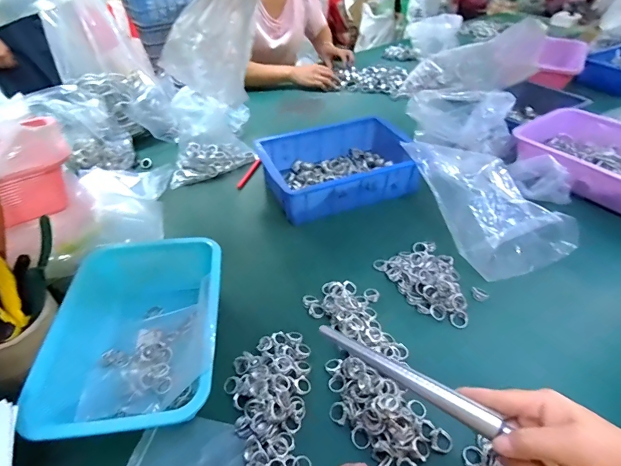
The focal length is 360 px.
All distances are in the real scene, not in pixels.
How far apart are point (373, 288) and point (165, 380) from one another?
1.027 feet

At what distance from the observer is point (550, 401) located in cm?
29.8

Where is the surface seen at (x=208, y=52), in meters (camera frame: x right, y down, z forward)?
(-0.084, -0.149, 0.300)

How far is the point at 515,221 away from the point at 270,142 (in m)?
0.472

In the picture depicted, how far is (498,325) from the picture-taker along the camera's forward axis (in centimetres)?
51.6

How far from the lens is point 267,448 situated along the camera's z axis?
15.10 inches

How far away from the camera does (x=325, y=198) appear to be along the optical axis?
25.68 inches

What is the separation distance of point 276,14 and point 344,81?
0.324 meters

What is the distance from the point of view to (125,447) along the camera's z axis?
1.298ft

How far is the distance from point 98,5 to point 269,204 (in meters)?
0.549

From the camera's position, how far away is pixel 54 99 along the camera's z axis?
2.377ft

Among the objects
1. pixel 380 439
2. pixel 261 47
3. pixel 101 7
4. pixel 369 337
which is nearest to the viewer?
pixel 380 439

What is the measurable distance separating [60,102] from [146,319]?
524 millimetres

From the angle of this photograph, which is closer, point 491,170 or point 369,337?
point 369,337

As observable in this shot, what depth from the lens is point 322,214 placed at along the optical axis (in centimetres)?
67.2

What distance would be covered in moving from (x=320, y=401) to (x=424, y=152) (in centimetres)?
45.8

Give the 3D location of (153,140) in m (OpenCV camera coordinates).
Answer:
(-0.382, -0.225, 0.874)

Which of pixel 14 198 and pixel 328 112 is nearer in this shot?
pixel 14 198

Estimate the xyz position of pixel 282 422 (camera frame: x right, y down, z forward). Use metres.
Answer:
(-0.032, 0.215, 0.412)

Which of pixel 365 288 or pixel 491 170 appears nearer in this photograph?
pixel 365 288

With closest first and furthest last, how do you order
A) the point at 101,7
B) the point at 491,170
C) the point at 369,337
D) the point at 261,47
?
the point at 369,337 < the point at 491,170 < the point at 101,7 < the point at 261,47

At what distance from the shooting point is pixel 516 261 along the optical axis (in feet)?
1.946

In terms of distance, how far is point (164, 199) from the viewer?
748 mm
